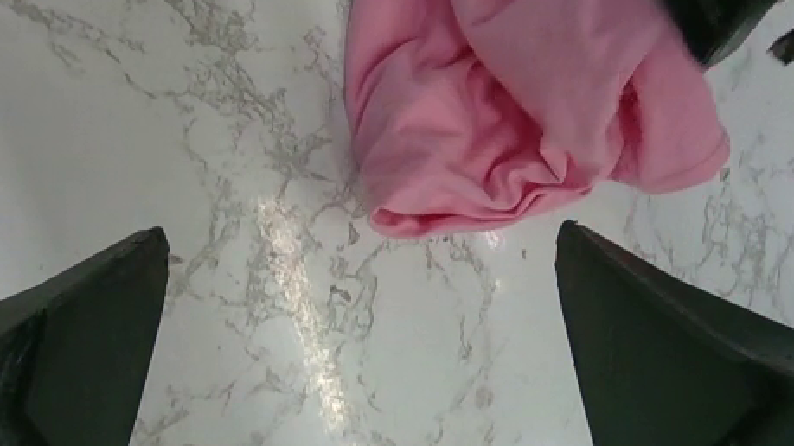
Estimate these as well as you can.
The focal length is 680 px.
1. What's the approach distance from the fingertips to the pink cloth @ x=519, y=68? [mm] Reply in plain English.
152 millimeters from the fingertips.
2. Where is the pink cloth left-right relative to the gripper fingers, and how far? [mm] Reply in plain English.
Approximately 73 millimeters right.
